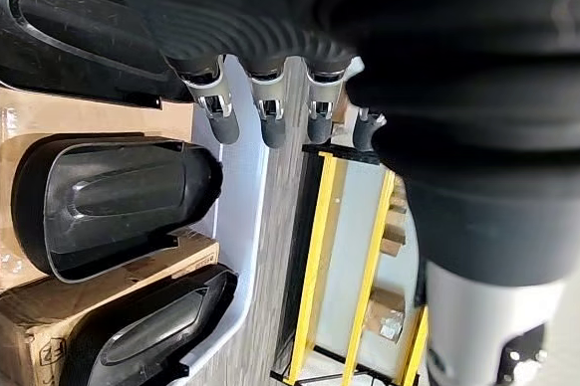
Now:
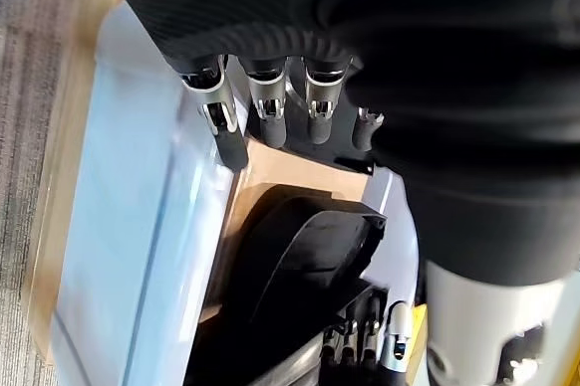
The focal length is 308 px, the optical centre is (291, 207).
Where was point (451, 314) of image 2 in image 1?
on the gripper
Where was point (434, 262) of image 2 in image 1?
on the gripper
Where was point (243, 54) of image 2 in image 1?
on the gripper
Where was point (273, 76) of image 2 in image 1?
on the gripper
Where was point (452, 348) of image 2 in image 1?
on the gripper
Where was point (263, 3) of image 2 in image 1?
on the gripper
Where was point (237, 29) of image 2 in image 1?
on the gripper
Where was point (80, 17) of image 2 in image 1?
out of view
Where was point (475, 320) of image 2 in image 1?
on the gripper
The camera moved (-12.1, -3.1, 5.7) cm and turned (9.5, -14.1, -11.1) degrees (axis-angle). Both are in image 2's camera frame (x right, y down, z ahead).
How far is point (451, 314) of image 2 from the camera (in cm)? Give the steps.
Match in image 1: it moves with the camera, so can't triangulate
Estimated depth ≈ 6.8 cm
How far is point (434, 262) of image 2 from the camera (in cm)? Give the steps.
Match in image 1: it moves with the camera, so can't triangulate
Estimated depth ≈ 6.7 cm
